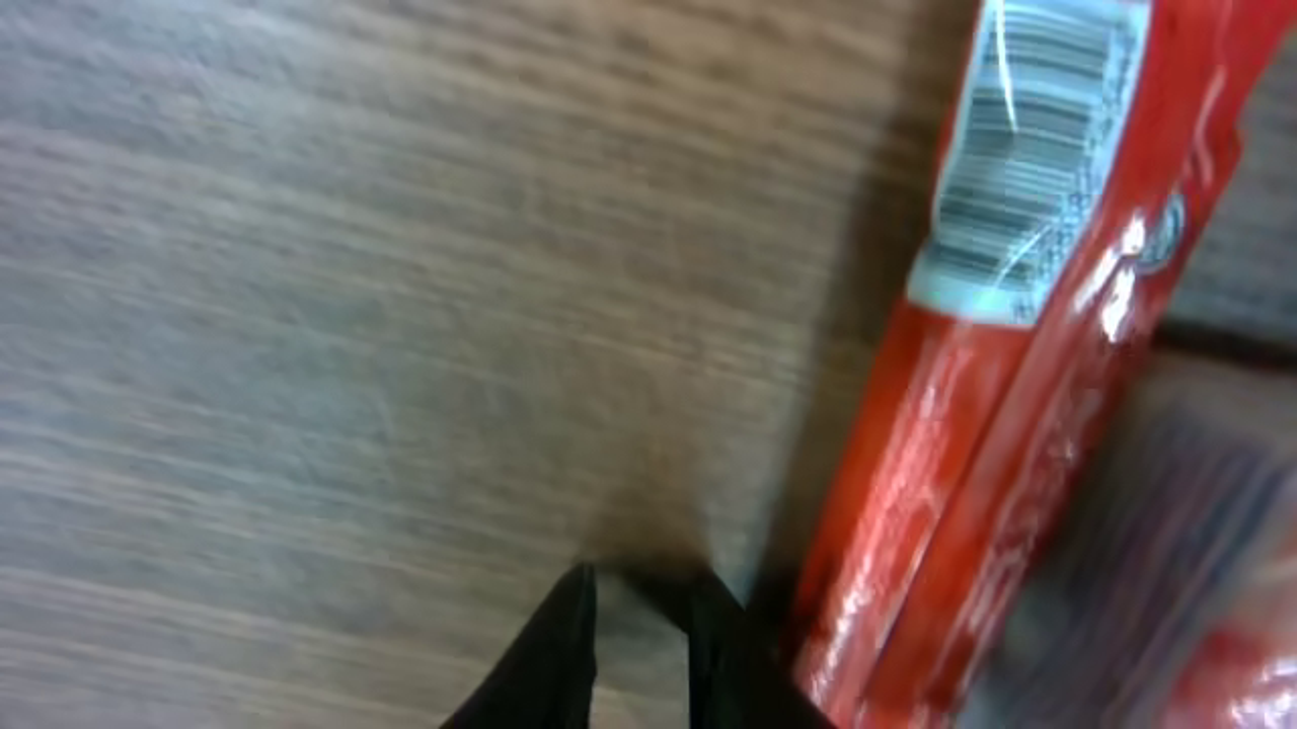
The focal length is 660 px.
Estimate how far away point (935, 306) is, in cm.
7.1
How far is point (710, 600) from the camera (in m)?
0.08
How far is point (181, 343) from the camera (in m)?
0.08
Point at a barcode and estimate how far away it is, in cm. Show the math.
Position in the image: (1060, 49)
Opposite edges: (954, 134), (1107, 175)
Span in pixels = √((1107 − 954)² + (175 − 134)²) = 158 px
Physical span ≈ 1.5 cm
Depth = focal length × physical span ÷ span in pixels = 660 × 1.5 ÷ 158 = 6.3 cm
